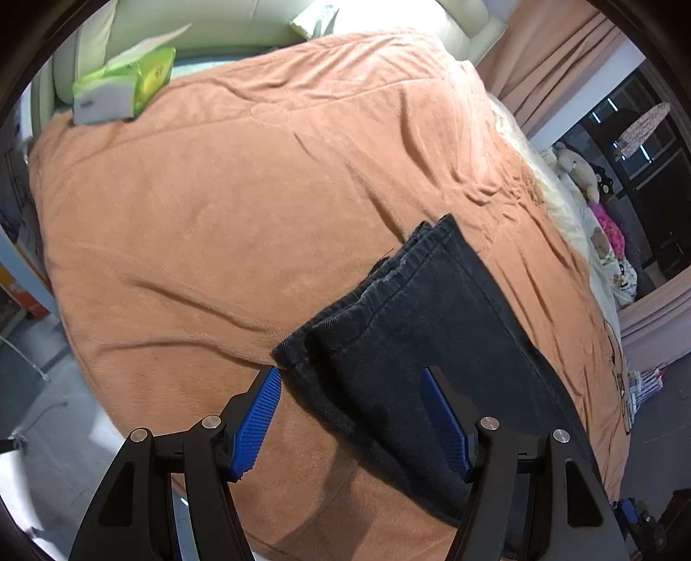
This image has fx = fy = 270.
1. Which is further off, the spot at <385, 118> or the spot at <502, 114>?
spot at <502, 114>
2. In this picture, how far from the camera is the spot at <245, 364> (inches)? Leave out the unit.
5.5
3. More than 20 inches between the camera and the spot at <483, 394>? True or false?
False
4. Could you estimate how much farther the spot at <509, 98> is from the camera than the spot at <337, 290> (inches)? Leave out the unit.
27.6
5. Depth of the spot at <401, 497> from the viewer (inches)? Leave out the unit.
5.5
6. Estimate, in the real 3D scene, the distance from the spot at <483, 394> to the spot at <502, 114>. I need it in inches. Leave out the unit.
41.9
